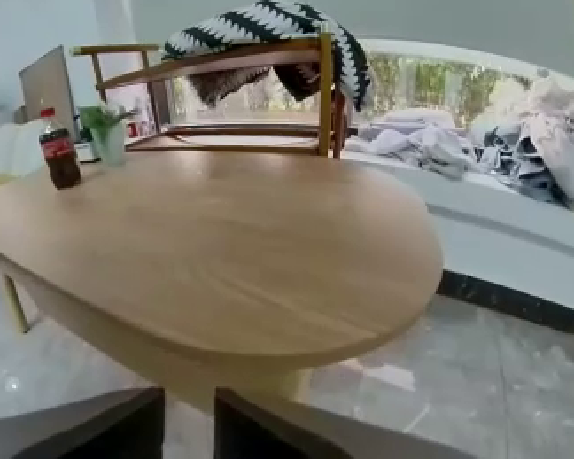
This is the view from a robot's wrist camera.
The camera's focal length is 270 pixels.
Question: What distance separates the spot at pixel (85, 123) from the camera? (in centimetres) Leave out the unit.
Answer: 48.8

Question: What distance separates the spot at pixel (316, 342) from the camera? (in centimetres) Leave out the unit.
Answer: 15.6

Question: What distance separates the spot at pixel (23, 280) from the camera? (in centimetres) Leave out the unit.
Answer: 20.6

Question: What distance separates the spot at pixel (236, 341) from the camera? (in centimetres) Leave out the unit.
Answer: 15.0

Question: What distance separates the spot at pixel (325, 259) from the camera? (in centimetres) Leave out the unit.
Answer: 23.7

